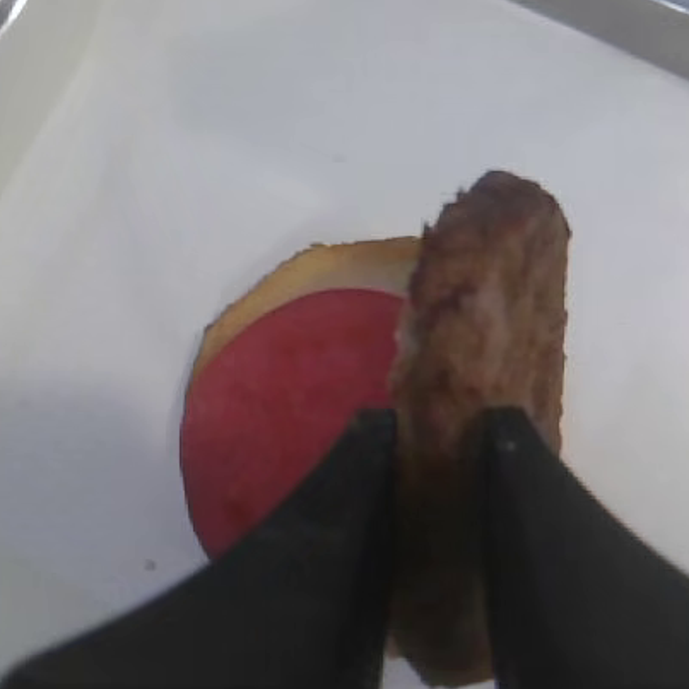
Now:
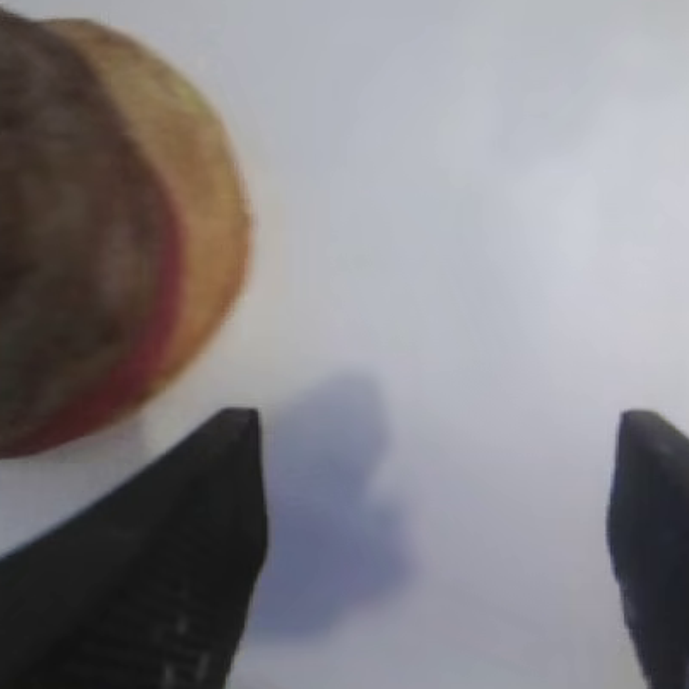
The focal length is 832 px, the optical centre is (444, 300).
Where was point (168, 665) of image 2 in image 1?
on the gripper
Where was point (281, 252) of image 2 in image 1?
[588, 434]
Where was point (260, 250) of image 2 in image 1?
[570, 431]
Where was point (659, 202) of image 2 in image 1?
out of view
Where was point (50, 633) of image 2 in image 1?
on the gripper
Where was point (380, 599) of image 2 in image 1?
out of view
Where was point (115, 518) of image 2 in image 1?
on the gripper
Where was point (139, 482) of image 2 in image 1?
on the gripper
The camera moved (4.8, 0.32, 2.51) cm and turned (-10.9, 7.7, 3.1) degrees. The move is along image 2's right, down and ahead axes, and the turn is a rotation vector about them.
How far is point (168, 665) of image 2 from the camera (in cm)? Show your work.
In image 1: it moves with the camera, so can't triangulate
Depth ~ 8.4 cm
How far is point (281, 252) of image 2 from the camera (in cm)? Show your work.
In image 1: (588, 434)
Lens distortion: small
With the camera's turn undone = (588, 434) rotated by (10.9, -7.7, -3.1) degrees = (476, 269)
Parallax in x = 476 - 281 = 195 px
Pixels from centre = 476 - 444 = 32 px
Depth = (focal length * move right - pixels from centre * move ahead) / parallax = (832 * 4.8 - 32 * 2.51) / 195 = (3993.6 - 80.32) / 195 = 3913.28 / 195 = 20.1 cm
